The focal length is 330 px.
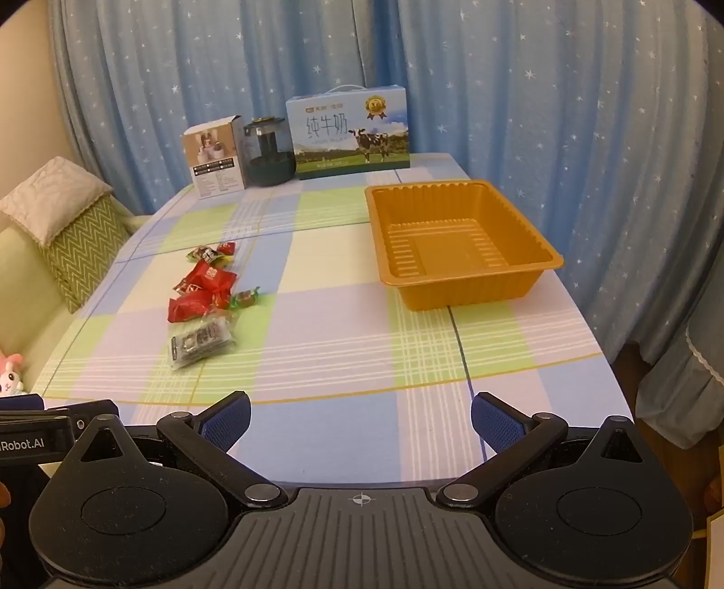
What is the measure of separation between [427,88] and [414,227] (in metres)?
0.536

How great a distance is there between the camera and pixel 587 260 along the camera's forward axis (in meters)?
1.032

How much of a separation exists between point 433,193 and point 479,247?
0.125 metres

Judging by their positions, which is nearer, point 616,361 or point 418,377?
point 418,377

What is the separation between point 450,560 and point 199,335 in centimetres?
39.1

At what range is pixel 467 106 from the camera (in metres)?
0.791

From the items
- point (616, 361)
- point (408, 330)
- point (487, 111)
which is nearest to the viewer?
point (408, 330)

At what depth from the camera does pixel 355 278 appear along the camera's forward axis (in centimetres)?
46.2

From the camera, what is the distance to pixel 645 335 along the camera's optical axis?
3.528ft

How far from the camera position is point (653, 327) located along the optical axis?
40.36 inches

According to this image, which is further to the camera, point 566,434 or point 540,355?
point 540,355

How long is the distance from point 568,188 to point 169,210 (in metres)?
1.171

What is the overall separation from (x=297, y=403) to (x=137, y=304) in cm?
35.7

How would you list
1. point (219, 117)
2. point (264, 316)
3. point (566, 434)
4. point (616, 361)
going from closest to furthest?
point (566, 434) < point (264, 316) < point (219, 117) < point (616, 361)

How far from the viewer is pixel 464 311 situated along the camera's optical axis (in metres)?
0.391

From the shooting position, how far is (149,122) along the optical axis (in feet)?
3.458

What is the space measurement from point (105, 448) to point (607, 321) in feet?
4.647

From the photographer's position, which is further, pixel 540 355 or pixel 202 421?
pixel 540 355

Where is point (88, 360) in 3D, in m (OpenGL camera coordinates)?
(-0.406, -0.071, -0.385)

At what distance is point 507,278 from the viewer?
0.357 metres

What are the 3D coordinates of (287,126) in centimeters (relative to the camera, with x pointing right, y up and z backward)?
(-17.3, 44.5, -71.5)

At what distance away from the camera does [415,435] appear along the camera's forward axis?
284 mm

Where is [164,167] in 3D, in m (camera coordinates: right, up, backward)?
(-0.848, 0.632, -1.202)
